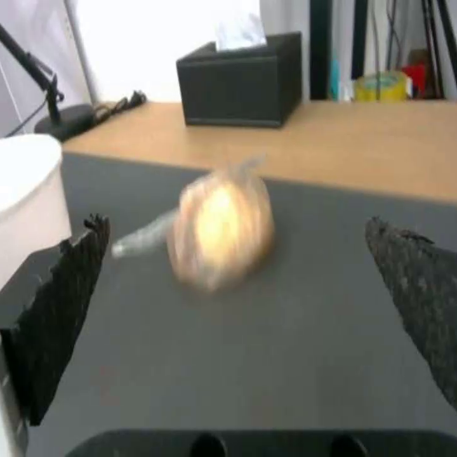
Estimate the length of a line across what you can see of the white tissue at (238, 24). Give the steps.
Actual size: about 7.7 cm
Endpoints: (216, 25), (261, 23)
Apparent size = sqrt((261 - 216)^2 + (25 - 23)^2) = 45 px
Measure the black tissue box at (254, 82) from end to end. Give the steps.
Actual size: about 22.9 cm
Endpoints: (180, 91), (302, 77)
Apparent size = sqrt((302 - 180)^2 + (91 - 77)^2) = 123 px
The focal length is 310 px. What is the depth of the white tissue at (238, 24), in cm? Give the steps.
Depth = focal length * actual size / apparent size = 310 * 7.7 / 45 = 53.0 cm
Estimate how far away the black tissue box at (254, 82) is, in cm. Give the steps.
Depth = focal length * actual size / apparent size = 310 * 22.9 / 123 = 57.7 cm
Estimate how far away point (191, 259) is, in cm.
27.0
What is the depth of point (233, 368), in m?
0.226
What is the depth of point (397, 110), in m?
0.491
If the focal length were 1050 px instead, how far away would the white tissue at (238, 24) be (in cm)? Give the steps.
Depth = focal length * actual size / apparent size = 1050 * 7.7 / 45 = 179.7 cm
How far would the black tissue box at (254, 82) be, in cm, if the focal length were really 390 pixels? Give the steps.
Depth = focal length * actual size / apparent size = 390 * 22.9 / 123 = 72.6 cm
